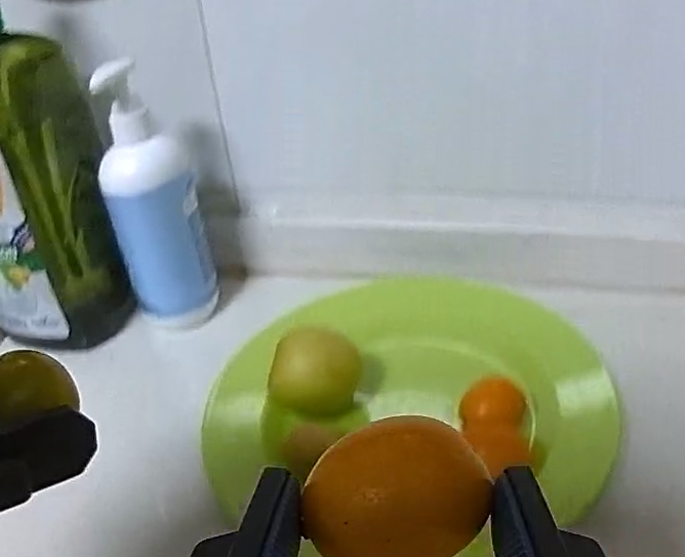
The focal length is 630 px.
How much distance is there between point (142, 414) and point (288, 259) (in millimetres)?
166

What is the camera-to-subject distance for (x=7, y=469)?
4.72 inches

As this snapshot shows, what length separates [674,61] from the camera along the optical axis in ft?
1.098

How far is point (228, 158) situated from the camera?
46.0cm

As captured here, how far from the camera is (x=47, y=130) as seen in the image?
0.361 m

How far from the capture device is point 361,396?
1.169ft

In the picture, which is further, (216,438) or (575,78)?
(575,78)

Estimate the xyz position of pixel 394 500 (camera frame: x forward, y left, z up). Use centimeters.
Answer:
(10.9, -0.9, -4.0)

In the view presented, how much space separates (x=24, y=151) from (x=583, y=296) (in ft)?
1.250

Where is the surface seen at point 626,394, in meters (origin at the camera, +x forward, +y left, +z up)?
(0.333, -0.162, -0.066)

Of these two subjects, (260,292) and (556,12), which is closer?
(556,12)

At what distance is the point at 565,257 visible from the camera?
0.416 m

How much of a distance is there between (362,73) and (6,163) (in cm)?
23.4

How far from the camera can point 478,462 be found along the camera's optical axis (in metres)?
0.118

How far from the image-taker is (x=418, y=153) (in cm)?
41.9

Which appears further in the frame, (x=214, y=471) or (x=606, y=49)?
(x=606, y=49)

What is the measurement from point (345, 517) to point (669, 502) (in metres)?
0.235

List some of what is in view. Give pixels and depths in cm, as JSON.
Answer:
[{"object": "green plate", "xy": [552, 388], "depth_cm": 32.9}, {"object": "dark green fruit", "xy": [26, 385], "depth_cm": 14.2}, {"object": "pale green fruit", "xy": [316, 369], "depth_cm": 32.5}, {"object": "green dish soap bottle", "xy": [29, 193], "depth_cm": 36.5}, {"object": "white pump bottle", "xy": [157, 213], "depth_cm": 38.6}]
